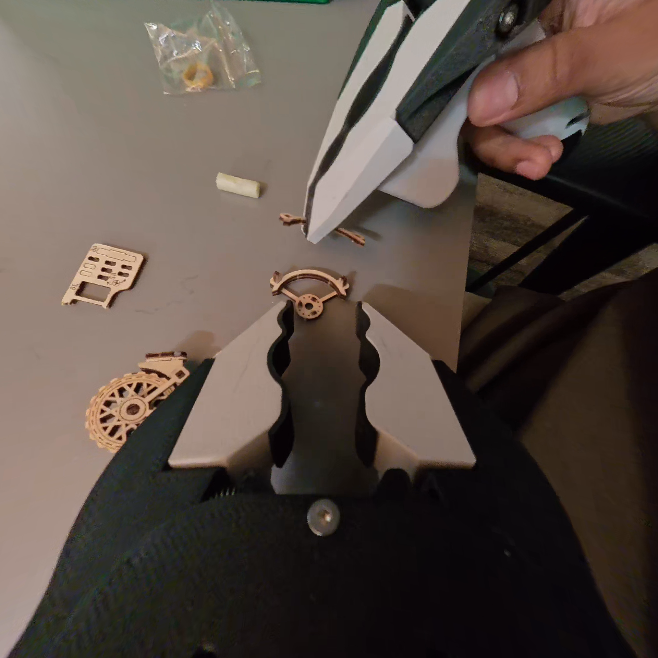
Roughly how far is the cream stubby cylinder at (237, 184) from the thin wooden strip at (351, 236) in the actual scene?
Answer: 0.078 m
Between point (435, 141) and the thin wooden strip at (351, 236), which is at greater depth?
Answer: The thin wooden strip at (351, 236)
Next: the plain grey counter at (107, 160) or point (20, 632), which is closer to the camera?
Answer: Point (20, 632)
Camera distance of the cream stubby cylinder at (237, 184)?
Answer: 0.171 m
From where this photo was taken, how far away is point (52, 454)?
Answer: 0.129 m
is the camera less than 0.38 m away from point (44, 162)
Reply YES or NO.
Answer: YES
How far would I have to move to get from the plain grey counter at (107, 160) to point (44, 162) in a straight line?
Answer: 0.035 m
the depth at point (647, 657)?
Answer: 0.097 m
